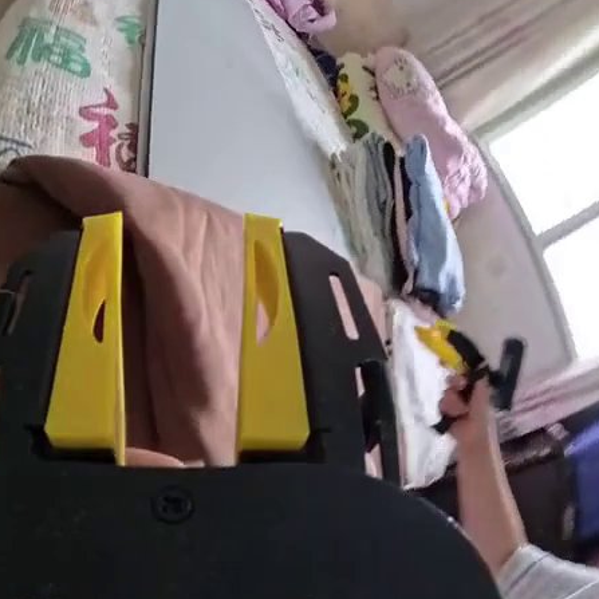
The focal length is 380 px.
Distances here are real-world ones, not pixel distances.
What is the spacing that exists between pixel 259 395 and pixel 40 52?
362 millimetres

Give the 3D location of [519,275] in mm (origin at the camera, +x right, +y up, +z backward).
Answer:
(1091, 62, -1758)

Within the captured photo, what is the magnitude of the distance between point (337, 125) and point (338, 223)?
2.319 ft

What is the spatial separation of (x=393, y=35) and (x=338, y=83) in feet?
3.239

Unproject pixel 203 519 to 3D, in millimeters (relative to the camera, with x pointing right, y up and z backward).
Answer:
(-12, -33, -51)

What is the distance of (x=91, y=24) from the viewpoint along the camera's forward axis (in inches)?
12.16

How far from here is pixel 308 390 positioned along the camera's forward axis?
7.8 cm

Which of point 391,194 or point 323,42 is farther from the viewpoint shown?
point 323,42

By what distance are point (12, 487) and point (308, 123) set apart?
99.2cm

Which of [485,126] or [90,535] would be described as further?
[485,126]

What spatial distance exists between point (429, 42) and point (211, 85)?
223.8cm

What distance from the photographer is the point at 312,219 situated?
2.066 ft

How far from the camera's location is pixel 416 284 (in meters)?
0.834

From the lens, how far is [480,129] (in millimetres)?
2017

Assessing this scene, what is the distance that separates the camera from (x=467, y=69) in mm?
1872

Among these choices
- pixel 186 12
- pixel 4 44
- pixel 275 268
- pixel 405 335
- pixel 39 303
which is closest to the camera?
pixel 39 303

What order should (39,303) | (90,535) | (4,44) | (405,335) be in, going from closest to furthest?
1. (90,535)
2. (39,303)
3. (4,44)
4. (405,335)

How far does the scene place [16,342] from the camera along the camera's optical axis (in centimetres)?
6.6

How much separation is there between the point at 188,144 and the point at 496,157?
2.223m

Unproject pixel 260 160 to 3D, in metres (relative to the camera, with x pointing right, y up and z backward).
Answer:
(-0.051, 0.201, -0.522)

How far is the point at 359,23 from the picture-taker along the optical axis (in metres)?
1.979

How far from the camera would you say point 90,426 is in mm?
61

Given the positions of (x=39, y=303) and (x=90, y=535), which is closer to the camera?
(x=90, y=535)
